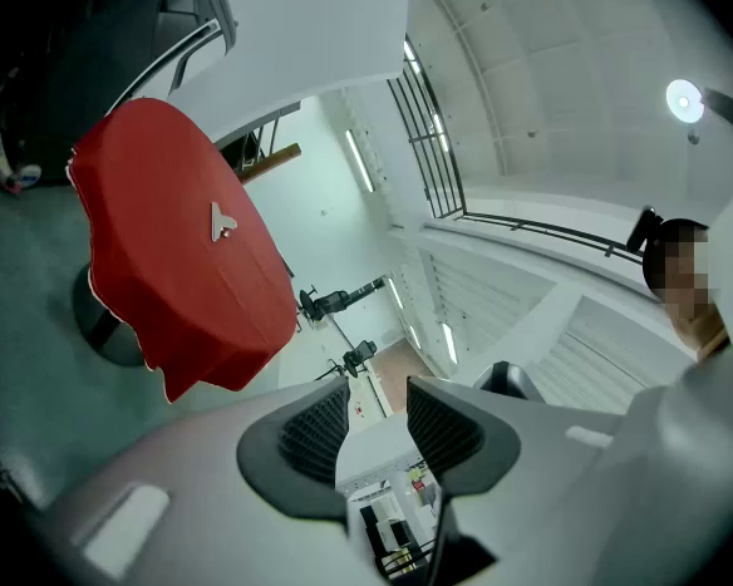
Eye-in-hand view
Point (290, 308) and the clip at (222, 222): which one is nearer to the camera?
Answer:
the clip at (222, 222)
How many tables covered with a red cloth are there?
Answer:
There is one table covered with a red cloth.
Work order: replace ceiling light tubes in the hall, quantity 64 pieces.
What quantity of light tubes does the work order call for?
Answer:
The work order calls for 64 pieces.
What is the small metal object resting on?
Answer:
It is resting on the red cloth that covers the table.
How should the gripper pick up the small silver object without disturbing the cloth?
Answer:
Grip it gently by its raised part and lift it straight up so the cloth isn't dragged along.
